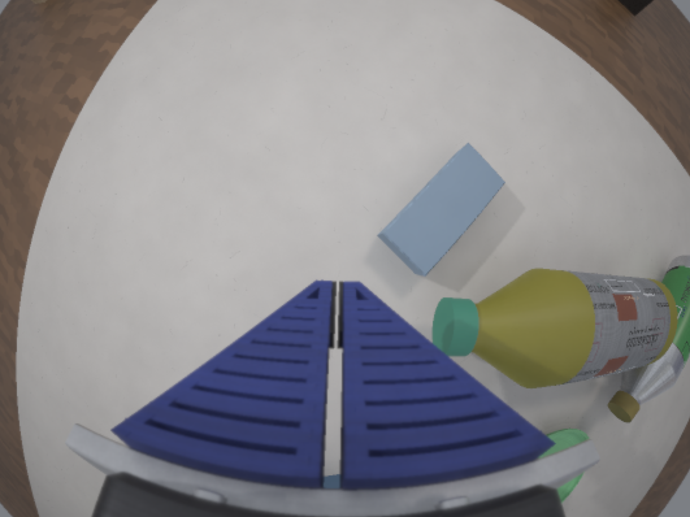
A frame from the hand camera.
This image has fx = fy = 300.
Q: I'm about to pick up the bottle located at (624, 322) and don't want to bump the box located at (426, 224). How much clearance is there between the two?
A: 1.5 centimetres
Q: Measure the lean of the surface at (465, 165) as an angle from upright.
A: 90 deg
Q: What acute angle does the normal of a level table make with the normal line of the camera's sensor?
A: 2 deg
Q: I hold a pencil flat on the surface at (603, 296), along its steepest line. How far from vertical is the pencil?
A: 50 deg
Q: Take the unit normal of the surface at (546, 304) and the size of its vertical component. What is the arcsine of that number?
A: 44 deg
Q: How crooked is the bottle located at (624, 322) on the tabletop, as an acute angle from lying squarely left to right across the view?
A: 7 deg
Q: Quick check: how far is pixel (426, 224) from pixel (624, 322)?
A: 13.2 centimetres
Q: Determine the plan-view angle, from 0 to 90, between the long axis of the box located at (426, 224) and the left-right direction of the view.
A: 45 deg
